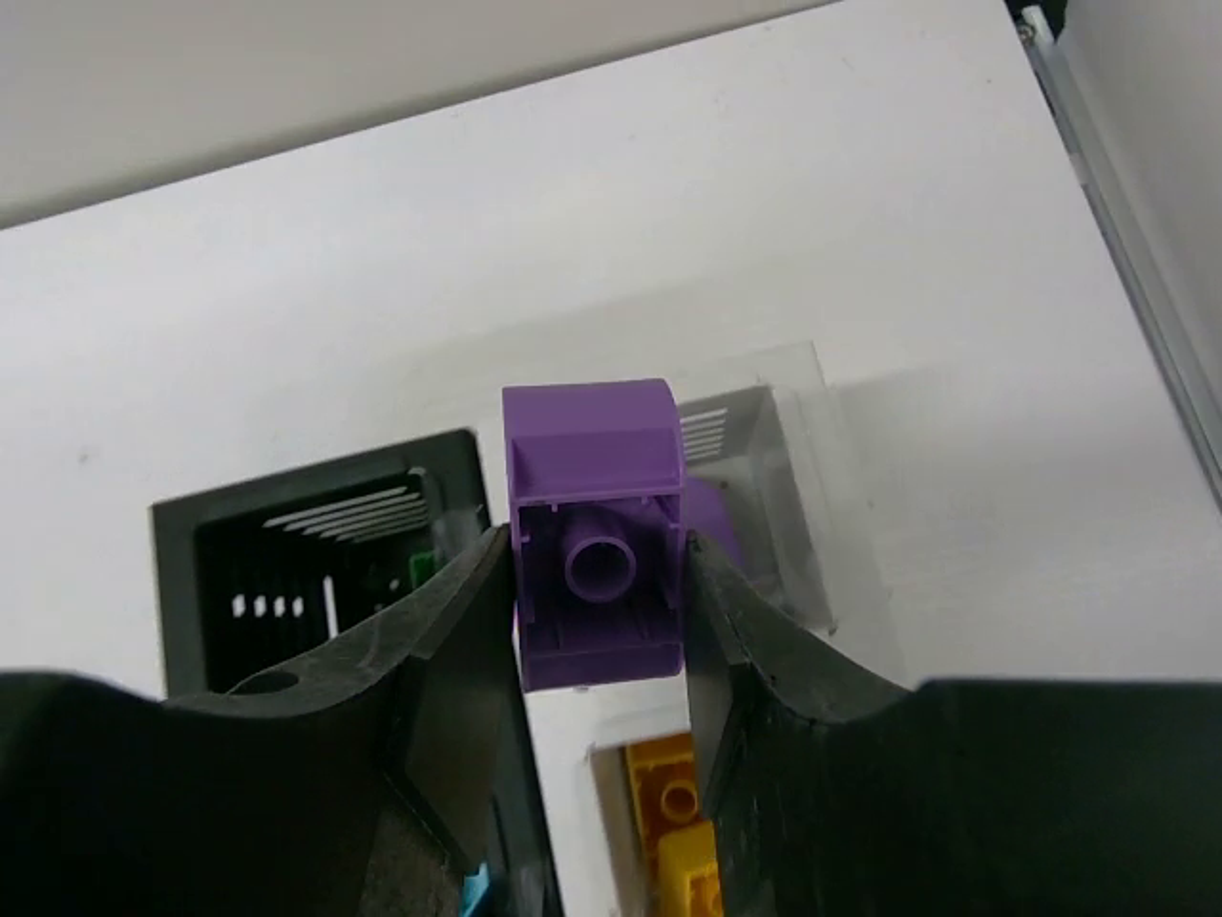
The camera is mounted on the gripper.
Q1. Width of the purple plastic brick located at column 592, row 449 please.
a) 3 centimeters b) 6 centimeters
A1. a

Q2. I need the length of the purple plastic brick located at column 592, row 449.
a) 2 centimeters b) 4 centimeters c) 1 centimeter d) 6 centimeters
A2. d

